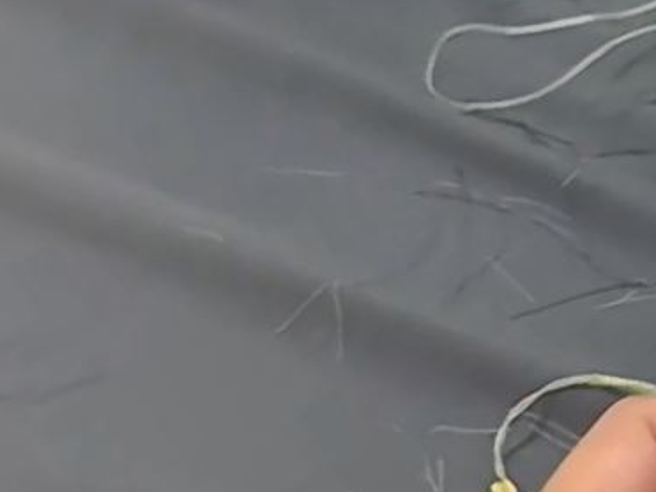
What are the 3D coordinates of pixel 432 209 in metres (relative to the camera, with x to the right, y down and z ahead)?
(0.053, -0.019, 0.538)

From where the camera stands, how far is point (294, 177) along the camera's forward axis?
1.822 feet

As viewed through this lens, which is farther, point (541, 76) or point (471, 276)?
point (541, 76)

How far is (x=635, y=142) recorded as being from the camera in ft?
1.79

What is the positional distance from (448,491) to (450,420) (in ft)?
0.11

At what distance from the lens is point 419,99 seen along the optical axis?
1.950ft

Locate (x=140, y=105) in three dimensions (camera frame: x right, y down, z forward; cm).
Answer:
(-10.4, -7.9, 61.4)

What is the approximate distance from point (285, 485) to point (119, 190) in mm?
205

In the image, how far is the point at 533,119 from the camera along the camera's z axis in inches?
23.12

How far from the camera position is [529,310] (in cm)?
47.6

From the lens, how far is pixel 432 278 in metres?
0.50

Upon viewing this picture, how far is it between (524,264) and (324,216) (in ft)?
0.34

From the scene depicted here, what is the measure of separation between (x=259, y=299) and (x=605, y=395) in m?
0.17

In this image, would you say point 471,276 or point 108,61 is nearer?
point 471,276

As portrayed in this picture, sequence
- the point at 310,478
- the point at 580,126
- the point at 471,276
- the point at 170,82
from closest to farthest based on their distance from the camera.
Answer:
1. the point at 310,478
2. the point at 471,276
3. the point at 580,126
4. the point at 170,82

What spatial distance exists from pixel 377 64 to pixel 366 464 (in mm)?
273

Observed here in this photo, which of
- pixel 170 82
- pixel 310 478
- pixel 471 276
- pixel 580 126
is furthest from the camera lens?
pixel 170 82

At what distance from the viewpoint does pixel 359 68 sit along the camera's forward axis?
0.62 metres

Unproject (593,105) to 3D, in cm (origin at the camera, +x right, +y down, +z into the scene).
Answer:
(14.8, -7.9, 57.8)

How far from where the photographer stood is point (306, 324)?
48.3 centimetres

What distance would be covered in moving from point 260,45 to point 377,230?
0.584 ft

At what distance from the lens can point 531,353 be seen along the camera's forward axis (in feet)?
1.48

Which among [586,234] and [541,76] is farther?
[541,76]
